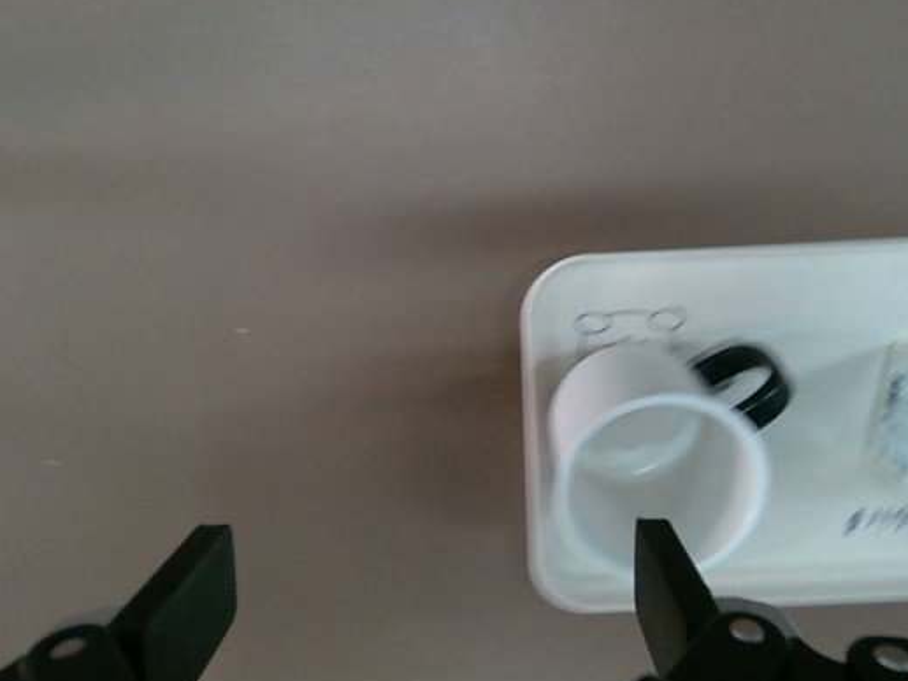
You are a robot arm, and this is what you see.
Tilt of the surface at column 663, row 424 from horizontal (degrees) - 3 deg
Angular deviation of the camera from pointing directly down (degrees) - 18 deg
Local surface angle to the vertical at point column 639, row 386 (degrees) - 5 deg
